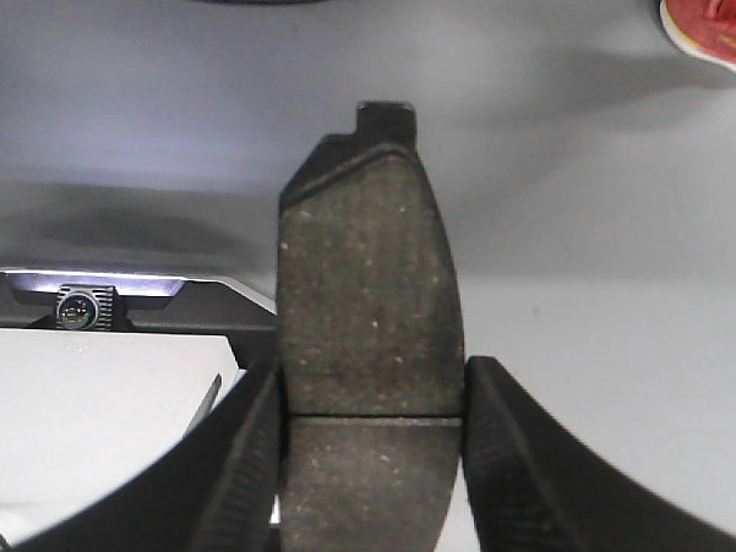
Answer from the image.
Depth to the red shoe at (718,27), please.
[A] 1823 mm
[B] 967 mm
B
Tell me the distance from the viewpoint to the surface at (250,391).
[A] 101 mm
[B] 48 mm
A
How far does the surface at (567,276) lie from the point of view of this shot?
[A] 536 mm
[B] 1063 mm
B
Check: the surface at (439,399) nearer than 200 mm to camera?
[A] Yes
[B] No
A
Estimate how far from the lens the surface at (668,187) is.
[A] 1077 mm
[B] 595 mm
A
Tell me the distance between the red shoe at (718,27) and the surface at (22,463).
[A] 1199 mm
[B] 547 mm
A
